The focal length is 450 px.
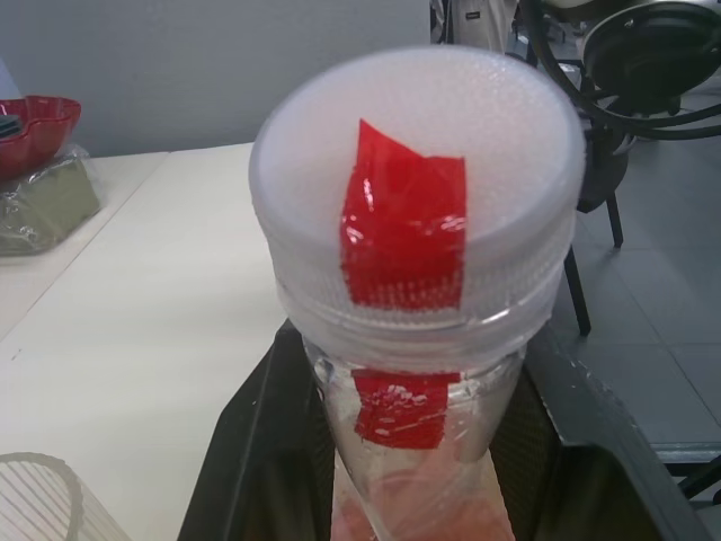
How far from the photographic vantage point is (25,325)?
34.8 centimetres

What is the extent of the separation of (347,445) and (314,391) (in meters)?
0.011

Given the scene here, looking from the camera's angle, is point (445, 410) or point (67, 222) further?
point (67, 222)

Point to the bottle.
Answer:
(416, 214)

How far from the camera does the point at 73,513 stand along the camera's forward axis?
124mm

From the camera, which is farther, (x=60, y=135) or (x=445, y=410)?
(x=60, y=135)

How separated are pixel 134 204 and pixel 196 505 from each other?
52.2cm

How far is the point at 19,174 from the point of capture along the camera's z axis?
0.422 m

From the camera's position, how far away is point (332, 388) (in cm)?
6.1

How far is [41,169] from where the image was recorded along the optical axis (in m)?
0.437

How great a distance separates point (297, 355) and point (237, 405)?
0.036ft

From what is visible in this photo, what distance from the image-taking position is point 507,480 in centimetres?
7.0

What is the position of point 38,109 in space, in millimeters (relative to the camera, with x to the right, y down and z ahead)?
(-375, -189, 517)

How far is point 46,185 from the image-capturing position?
0.435 m

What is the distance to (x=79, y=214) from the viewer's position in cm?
47.2

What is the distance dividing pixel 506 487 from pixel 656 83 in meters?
0.233

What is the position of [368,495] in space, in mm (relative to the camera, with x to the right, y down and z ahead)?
(2, 39, 77)

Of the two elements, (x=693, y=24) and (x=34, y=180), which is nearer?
(x=693, y=24)
